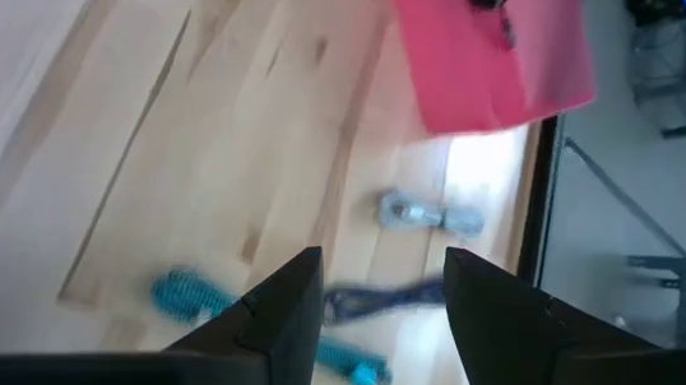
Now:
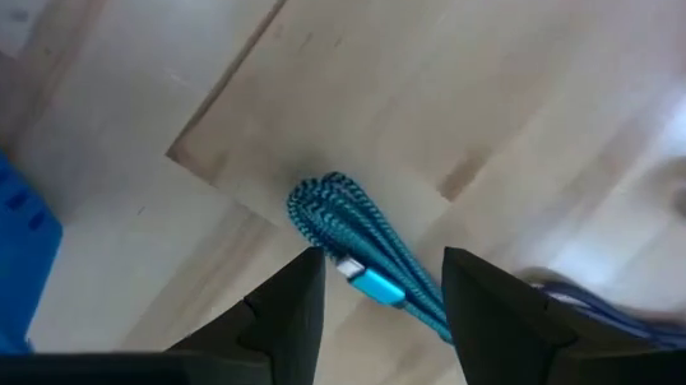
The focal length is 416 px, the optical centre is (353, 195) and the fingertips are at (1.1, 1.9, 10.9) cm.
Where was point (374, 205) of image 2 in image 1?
[209, 281]
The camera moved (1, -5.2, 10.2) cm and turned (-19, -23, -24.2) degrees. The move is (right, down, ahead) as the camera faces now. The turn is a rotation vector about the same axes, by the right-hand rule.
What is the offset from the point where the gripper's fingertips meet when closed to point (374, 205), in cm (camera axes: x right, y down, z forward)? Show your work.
Same point in image 1: (209, 281)
Lens distortion: small
Corrected for the turn = (209, 281) rotated by (19, 23, 24.2) degrees = (385, 114)
Disparity in y = 114 - 205 = -91 px
Pixels from centre = 114 - 195 = -81 px
Depth = (focal length × move down - pixels from centre × move ahead) / disparity = (416 × (-5.2) - (-81) × 10.2) / (-91) = (-2163.2 - (-826.2)) / (-91) = -1337 / (-91) = 14.7 cm
Right of the camera = (x - centre x) × depth / focal length = (374 - 353) × 14.7 / 416 = 0.7 cm
Down from the camera = (y - centre y) × depth / focal length = (205 - 195) × 14.7 / 416 = 0.4 cm
From the fingertips = (right, down, depth) - fingertips = (0.7, 0.4, 14.7) - (1.1, 1.9, 10.9) = (-0.4, -1.5, 3.8) cm
If I closed now, would that point be between the fingertips? no
